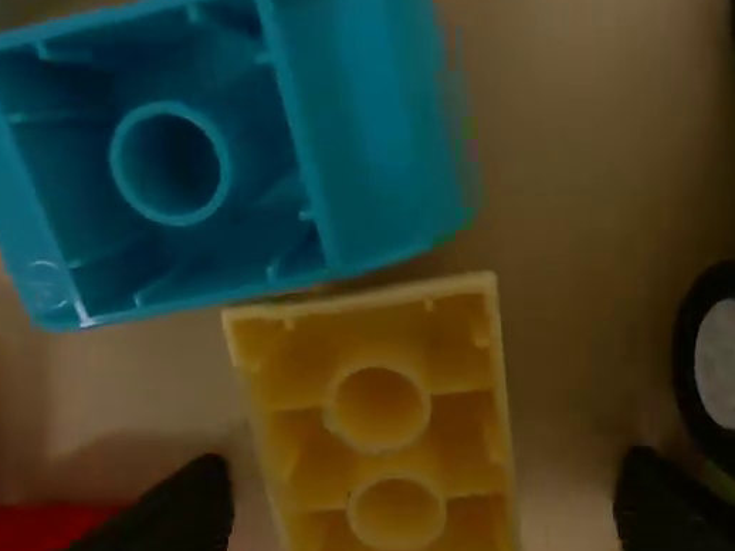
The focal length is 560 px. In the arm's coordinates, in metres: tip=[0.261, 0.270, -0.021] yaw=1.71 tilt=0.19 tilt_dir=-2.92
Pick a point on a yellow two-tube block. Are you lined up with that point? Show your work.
Yellow two-tube block: at (382, 453)
Going straight down, the gripper lands at: (425, 482)
Gap right in the picture: about -0.006 m
Gap up in the picture: about 0.017 m
Picture right, in the arm's axes = (cos(yaw), sin(yaw)) = (cos(1.71), sin(1.71)) = (-0.139, 0.990)
Picture up, in the arm's axes = (-sin(yaw), cos(yaw)) = (-0.990, -0.139)
Move = gap right * picture right + gap up * picture up = -0.006 * (-0.139, 0.990) + 0.017 * (-0.990, -0.139) = (-0.016, -0.008) m
New position = tip + move = (0.261, 0.270) + (-0.016, -0.008) = (0.245, 0.262) m
Length of the move = sqrt((-0.016)^2 + (-0.008)^2) = 0.018 m
Lined up (within 0.02 m)? 0.018 < 0.02, so yes
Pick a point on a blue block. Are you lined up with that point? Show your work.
Blue block: at (366, 118)
Going straight down, the gripper lands at: (425, 482)
Gap right in the picture: about -0.006 m
Gap up in the picture: about 0.059 m
Picture right, in the arm's axes = (cos(yaw), sin(yaw)) = (cos(1.71), sin(1.71)) = (-0.139, 0.990)
Picture up, in the arm's axes = (-sin(yaw), cos(yaw)) = (-0.990, -0.139)
Move = gap right * picture right + gap up * picture up = -0.006 * (-0.139, 0.990) + 0.059 * (-0.990, -0.139) = (-0.058, -0.014) m
New position = tip + move = (0.261, 0.270) + (-0.058, -0.014) = (0.203, 0.256) m
Length of the move = sqrt((-0.058)^2 + (-0.014)^2) = 0.060 m
Lined up (within 0.02 m)? 0.060 >= 0.02, so no
